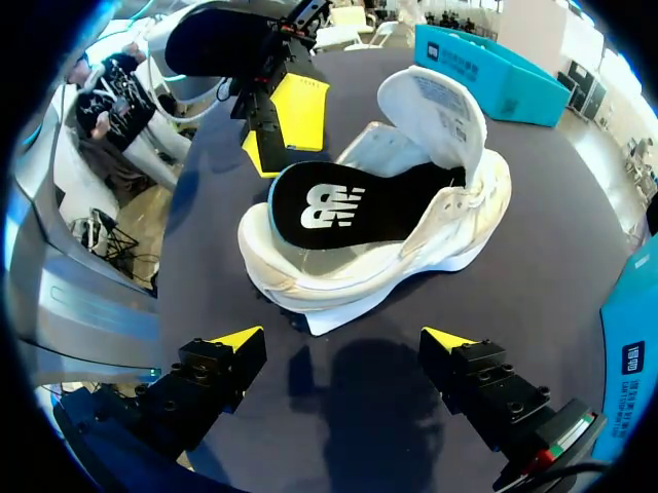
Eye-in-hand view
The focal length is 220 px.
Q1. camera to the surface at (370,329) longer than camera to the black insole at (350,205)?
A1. yes

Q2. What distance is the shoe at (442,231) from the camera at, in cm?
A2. About 12.2 cm from the camera.

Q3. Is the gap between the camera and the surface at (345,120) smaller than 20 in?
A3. yes

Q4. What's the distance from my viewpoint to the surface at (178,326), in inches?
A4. Looks like 8.1 in.

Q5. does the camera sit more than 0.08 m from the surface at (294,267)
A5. yes

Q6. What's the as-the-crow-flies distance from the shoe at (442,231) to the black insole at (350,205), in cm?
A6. Approximately 6.6 cm.

